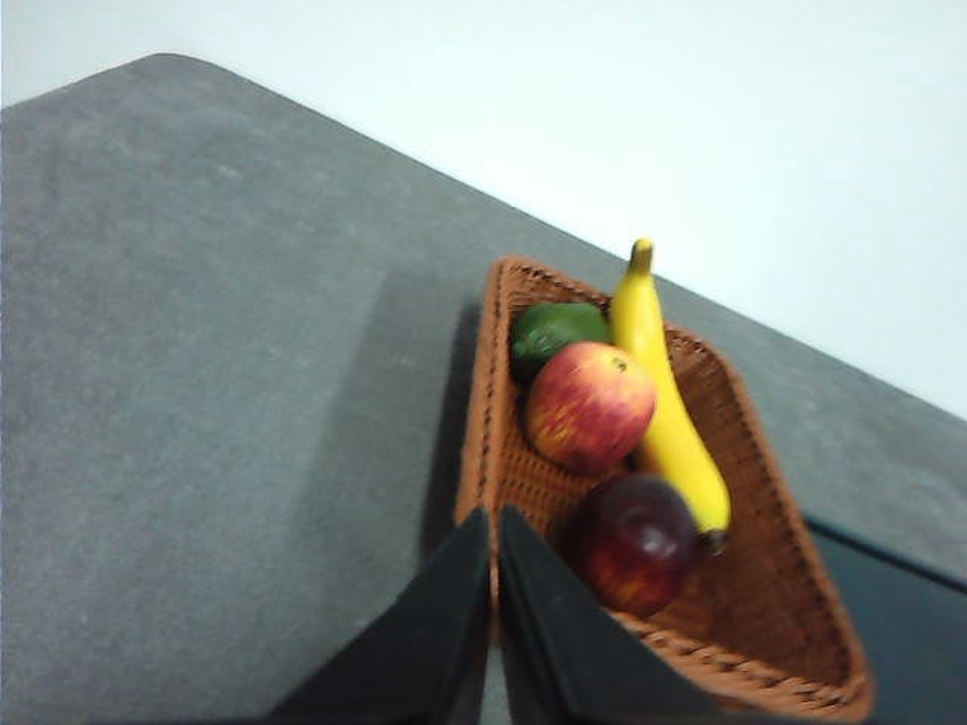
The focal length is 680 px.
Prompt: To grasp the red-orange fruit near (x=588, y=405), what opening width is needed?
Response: 6.7 centimetres

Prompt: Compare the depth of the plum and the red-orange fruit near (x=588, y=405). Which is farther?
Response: The red-orange fruit

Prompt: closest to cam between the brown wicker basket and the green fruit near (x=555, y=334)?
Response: The brown wicker basket

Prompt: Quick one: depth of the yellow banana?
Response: 42.0 centimetres

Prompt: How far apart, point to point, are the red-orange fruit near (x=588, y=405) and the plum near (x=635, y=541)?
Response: 8.5 centimetres

